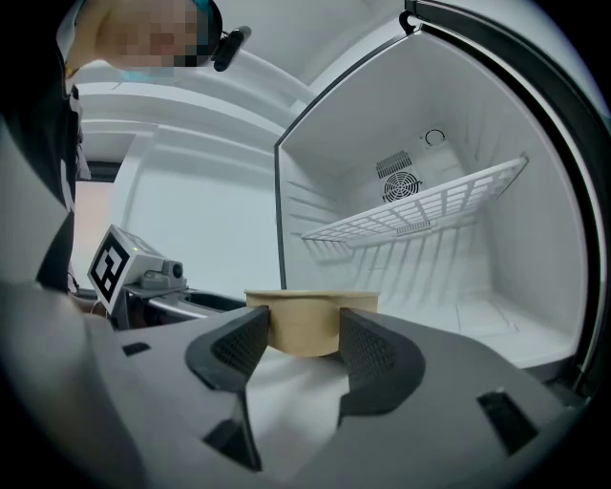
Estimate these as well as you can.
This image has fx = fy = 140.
What's the straight distance from the point at column 325, row 247 over to the point at column 406, row 310, in inches?
Answer: 9.4 inches
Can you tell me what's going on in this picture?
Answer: A gripper holds a tan, round, cup-like object in front of an open, empty white fridge or freezer compartment with a wire shelf, while a person with a blurred-out face is at the upper left.
which one closer to camera, the container @ column 306, row 321 or the point at column 398, row 309?
Answer: the container @ column 306, row 321
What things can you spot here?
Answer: A gripper, a tan cup-like object, an open white fridge or freezer compartment, a wire shelf, a round vent, a box with a black-and-white marker, and part of a person.
Under 23 inches from the camera, the point at column 296, row 149?
Answer: yes
Report the point-to-point distance between the point at column 346, row 121 and the container @ column 306, row 321. (Unit: inches)
Answer: 14.3 inches
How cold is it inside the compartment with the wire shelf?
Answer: I can't tell its temperature from a photo.
